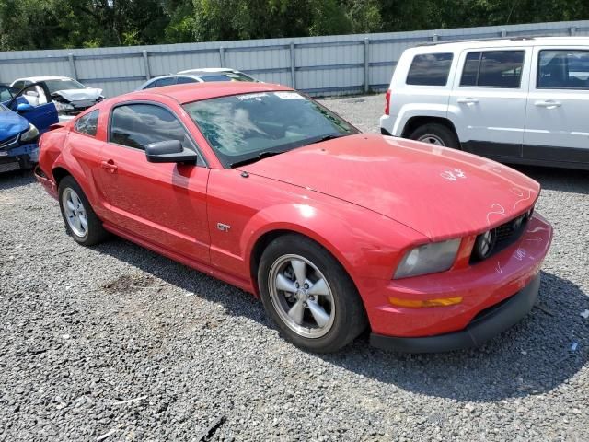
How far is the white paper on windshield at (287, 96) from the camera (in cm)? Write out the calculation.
Opposite edges: (275, 95), (301, 95)
Real size ~ 22.1 cm
Size in pixels = 301 - 275 = 26 px
Focal length ~ 510 px
Distance = focal length * real size / size in pixels = 510 * 22.1 / 26 = 433.5 cm
